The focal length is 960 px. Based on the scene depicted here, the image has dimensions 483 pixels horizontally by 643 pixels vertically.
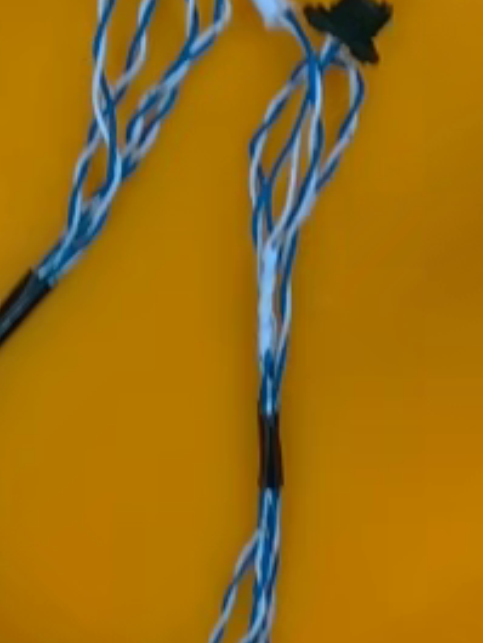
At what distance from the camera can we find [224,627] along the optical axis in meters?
0.211

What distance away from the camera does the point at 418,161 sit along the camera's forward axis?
18.1 centimetres

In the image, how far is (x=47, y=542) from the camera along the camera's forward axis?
7.99 inches

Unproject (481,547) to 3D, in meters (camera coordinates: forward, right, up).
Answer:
(0.207, 0.052, -0.049)

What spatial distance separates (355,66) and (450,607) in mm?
119

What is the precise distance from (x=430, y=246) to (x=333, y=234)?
19 millimetres

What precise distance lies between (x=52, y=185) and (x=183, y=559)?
0.084 meters

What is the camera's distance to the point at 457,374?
194mm

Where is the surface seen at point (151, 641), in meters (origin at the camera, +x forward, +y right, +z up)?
(0.212, -0.020, -0.072)

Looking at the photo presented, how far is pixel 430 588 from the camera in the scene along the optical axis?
0.690ft

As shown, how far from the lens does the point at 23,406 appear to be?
7.60 inches

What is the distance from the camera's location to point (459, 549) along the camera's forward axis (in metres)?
0.207

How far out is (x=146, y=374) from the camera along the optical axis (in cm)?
19.2

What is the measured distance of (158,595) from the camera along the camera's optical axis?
20.8 centimetres

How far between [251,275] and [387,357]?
3.2 cm

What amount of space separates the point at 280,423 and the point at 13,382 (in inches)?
2.15

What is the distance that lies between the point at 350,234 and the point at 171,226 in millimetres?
34

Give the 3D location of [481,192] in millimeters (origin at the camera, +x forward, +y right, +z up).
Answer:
(183, 45, 24)
